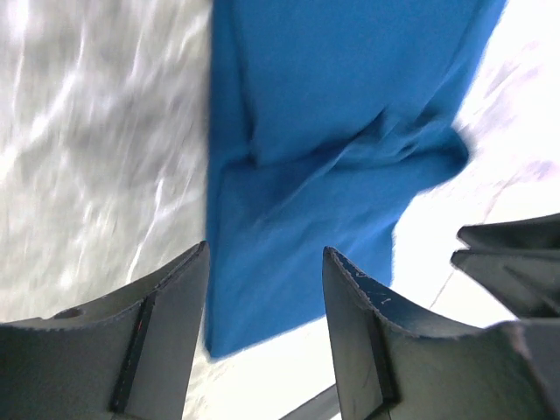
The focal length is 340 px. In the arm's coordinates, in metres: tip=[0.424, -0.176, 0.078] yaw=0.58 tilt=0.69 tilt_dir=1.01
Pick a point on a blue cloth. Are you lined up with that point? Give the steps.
Blue cloth: pixel (337, 95)
Spot straight below the gripper: (199, 190)
Gap right in the image ~ 0.080 m
Gap up in the image ~ 0.044 m
Image right, in the arm's axes = (cos(yaw), sin(yaw)) = (cos(0.58), sin(0.58)) = (0.836, 0.548)
Image up, in the arm's axes = (-sin(yaw), cos(yaw)) = (-0.548, 0.836)
Move = gap right * image right + gap up * image up = 0.080 * (0.836, 0.548) + 0.044 * (-0.548, 0.836) = (0.043, 0.081) m
Goal = tip + move = (0.424, -0.176) + (0.043, 0.081) = (0.467, -0.095) m
Length of the move = sqrt(0.043**2 + 0.081**2) = 0.092 m
Lined up (within 0.02 m)? 0.092 >= 0.02, so no
